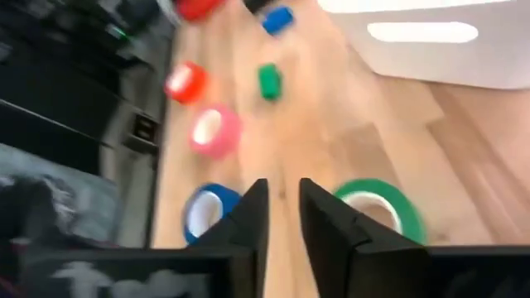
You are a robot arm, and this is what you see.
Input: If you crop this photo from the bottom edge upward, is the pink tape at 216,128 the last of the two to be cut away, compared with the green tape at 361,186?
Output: yes
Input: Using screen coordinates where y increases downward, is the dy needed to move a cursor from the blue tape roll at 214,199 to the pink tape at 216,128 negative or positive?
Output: negative
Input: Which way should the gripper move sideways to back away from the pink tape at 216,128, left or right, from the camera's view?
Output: right
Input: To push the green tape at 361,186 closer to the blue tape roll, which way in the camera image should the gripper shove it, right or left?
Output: left
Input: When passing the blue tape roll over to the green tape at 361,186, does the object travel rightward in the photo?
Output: yes
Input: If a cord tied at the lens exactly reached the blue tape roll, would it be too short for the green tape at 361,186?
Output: no
